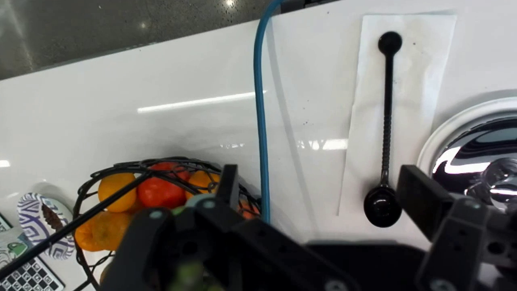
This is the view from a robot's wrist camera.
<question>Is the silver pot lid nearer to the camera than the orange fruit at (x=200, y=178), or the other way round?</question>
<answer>silver pot lid</answer>
